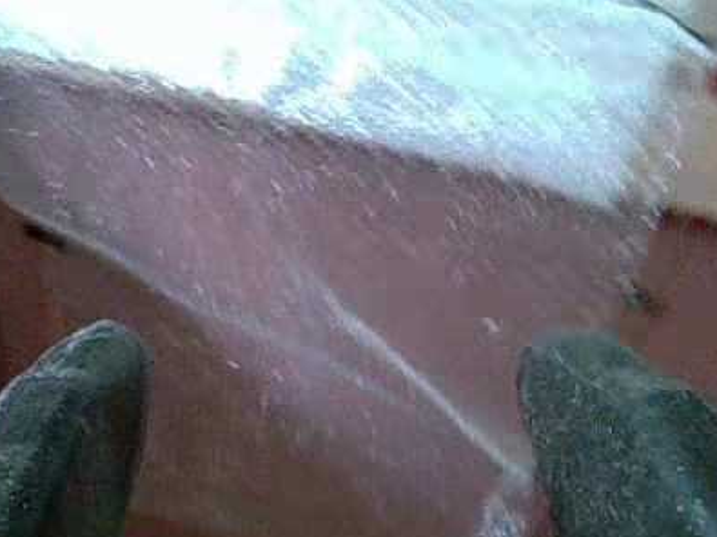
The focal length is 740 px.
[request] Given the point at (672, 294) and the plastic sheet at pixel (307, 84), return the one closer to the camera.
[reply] The plastic sheet at pixel (307, 84)
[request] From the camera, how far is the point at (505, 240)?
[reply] ~450 millimeters
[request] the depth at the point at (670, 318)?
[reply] ~540 millimeters
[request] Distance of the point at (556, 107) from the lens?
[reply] ~409 millimeters
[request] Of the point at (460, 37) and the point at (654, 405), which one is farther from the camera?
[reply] The point at (460, 37)
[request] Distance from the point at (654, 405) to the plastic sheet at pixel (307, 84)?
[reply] ~387 millimeters
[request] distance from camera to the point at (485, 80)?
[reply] ~413 millimeters
